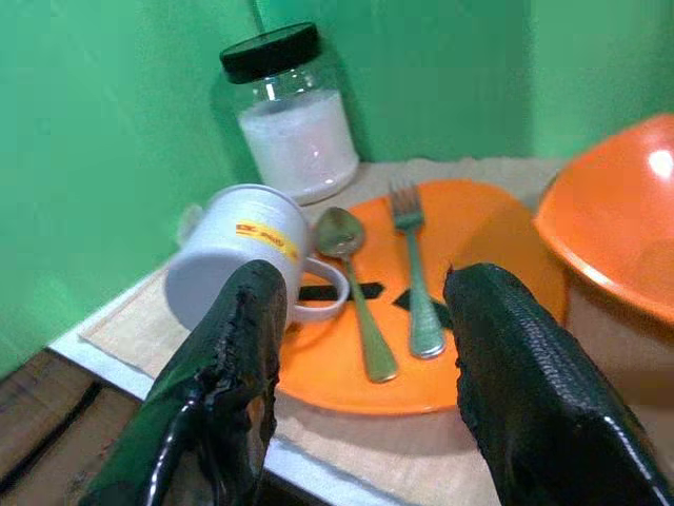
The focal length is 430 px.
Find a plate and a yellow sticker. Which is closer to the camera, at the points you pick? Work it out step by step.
Plate: pixel (476, 224), depth ≈ 31.8 cm
Yellow sticker: pixel (260, 232), depth ≈ 24.9 cm
Compare the depths: 24.9 < 31.8
Closer to the camera: yellow sticker
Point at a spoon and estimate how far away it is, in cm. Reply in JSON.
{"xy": [338, 232], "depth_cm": 34.6}
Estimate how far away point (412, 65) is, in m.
0.402
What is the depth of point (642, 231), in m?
0.261
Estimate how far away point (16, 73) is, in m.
0.332
